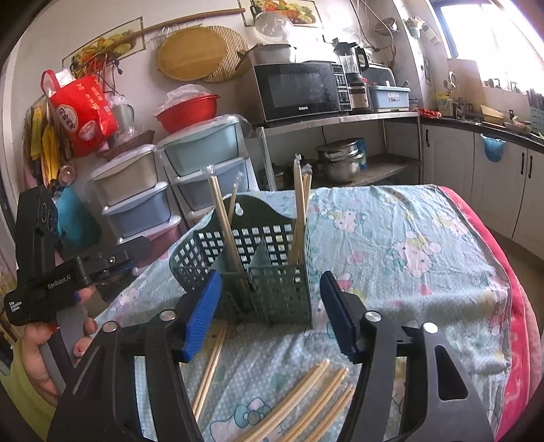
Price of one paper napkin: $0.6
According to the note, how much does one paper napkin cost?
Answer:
One paper napkin costs $0.6.
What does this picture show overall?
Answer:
It shows a kitchen where black gripper jaws reach over a table with a floral cover, a dark green slotted holder and several wooden sticks.
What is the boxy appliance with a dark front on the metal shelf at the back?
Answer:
It is a microwave.
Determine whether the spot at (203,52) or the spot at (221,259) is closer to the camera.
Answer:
the spot at (221,259)
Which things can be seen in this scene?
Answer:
Chopsticks, green slotted holder, floral tablecloth, microwave, plastic bins, red bowl, gripper
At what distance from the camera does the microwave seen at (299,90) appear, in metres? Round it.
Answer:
~0.75 m
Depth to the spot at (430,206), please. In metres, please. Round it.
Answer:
~0.40 m
